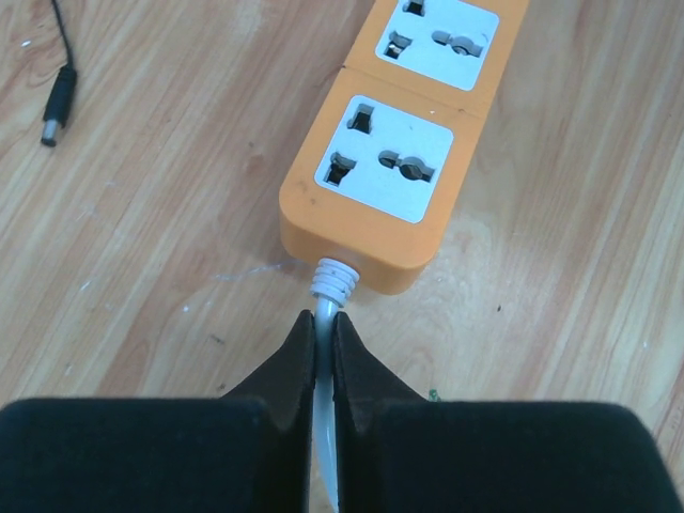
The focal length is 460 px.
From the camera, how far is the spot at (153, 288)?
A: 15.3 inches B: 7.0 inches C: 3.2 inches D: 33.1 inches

B: 7.0 inches

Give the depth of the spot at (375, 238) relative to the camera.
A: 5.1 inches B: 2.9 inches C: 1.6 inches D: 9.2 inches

A: 5.1 inches

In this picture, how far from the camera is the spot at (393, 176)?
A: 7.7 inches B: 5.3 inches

B: 5.3 inches

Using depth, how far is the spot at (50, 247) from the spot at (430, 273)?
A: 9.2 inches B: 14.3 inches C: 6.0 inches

C: 6.0 inches

